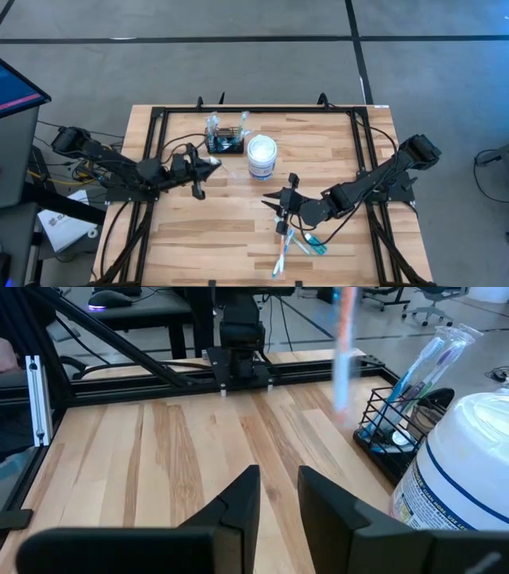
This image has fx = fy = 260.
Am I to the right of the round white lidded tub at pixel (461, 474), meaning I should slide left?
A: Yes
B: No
B
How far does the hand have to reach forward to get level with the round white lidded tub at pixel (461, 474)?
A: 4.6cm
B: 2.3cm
A
